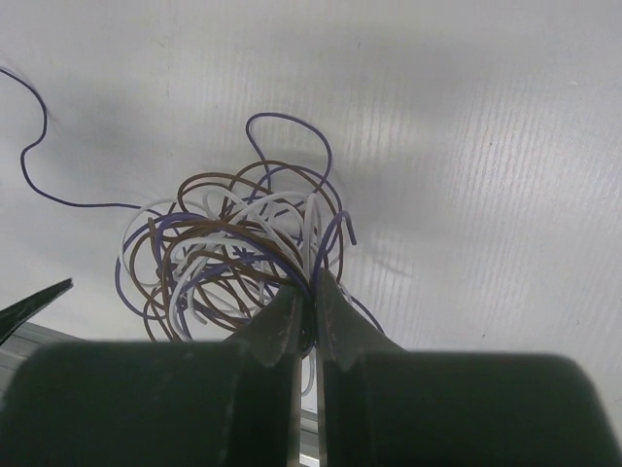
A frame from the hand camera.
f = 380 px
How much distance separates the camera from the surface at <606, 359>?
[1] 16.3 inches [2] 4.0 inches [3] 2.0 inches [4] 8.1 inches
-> 4
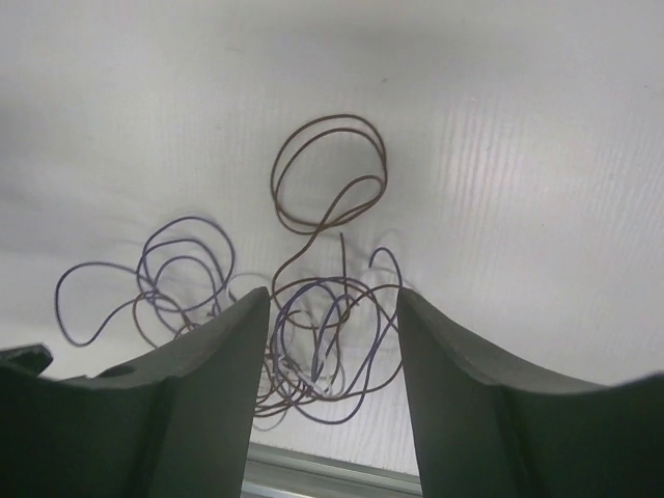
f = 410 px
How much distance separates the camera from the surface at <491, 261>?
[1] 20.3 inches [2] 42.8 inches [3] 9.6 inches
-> 3
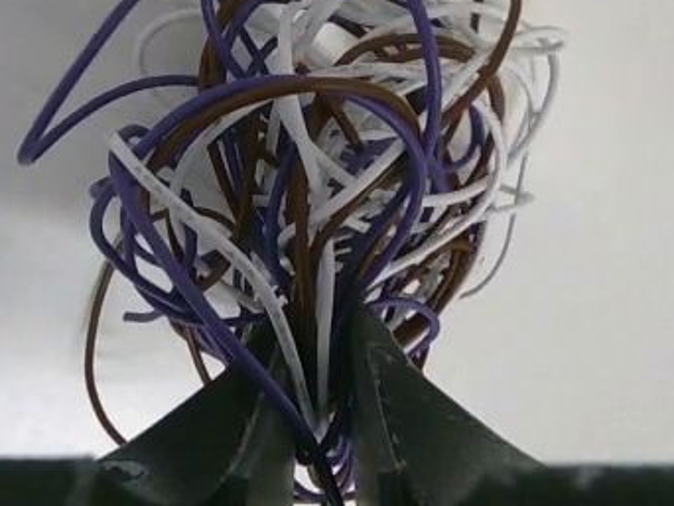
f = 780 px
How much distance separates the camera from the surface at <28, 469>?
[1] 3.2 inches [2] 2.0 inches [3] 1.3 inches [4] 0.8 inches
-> 3
